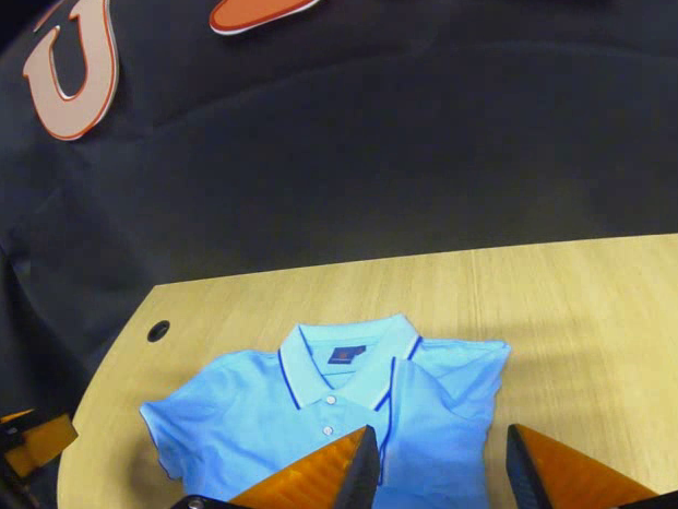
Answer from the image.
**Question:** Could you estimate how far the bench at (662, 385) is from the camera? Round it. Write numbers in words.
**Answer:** seven inches

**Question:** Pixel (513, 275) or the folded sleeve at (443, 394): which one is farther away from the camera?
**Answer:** pixel (513, 275)

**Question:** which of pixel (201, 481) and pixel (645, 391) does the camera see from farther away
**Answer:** pixel (201, 481)

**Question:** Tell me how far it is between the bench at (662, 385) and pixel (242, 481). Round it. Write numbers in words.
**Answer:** sixteen inches

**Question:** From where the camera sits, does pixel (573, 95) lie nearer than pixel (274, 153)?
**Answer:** yes

